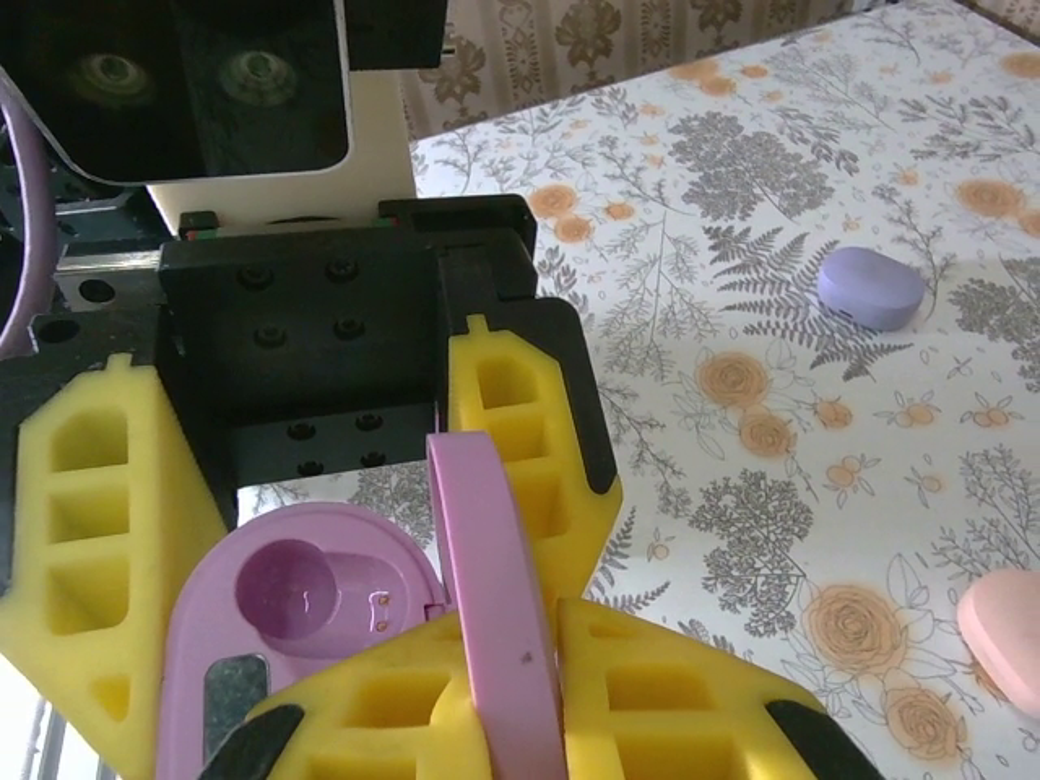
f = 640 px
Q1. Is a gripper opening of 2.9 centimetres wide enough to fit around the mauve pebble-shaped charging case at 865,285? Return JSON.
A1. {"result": false}

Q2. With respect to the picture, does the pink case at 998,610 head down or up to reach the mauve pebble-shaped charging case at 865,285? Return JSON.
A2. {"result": "up"}

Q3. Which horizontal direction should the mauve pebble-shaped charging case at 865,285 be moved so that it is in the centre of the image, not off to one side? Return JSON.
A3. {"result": "left"}

